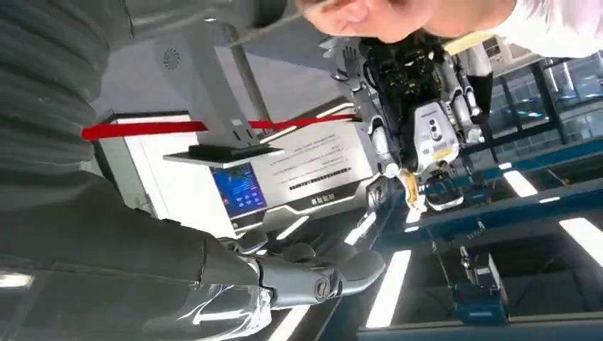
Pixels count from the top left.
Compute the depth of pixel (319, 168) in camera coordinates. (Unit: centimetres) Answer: 807 cm
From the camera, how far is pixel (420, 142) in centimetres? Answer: 180 cm
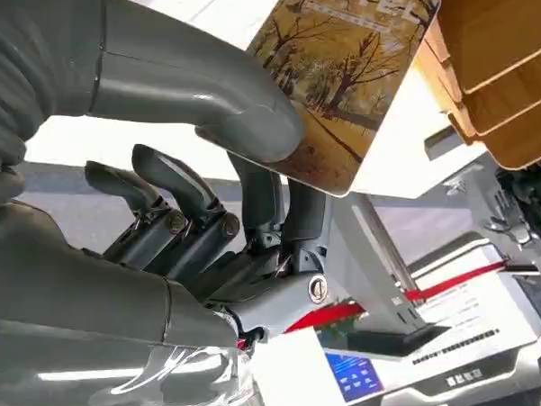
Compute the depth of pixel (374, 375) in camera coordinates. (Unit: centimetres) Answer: 806 cm
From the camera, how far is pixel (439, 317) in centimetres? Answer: 734 cm
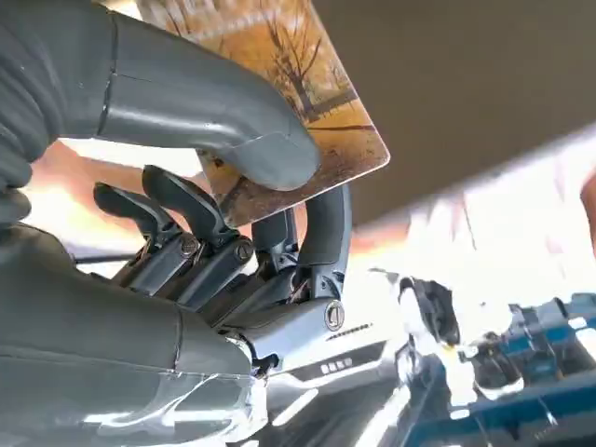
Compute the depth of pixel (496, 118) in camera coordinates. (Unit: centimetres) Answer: 19 cm
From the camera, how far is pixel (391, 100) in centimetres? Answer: 24 cm
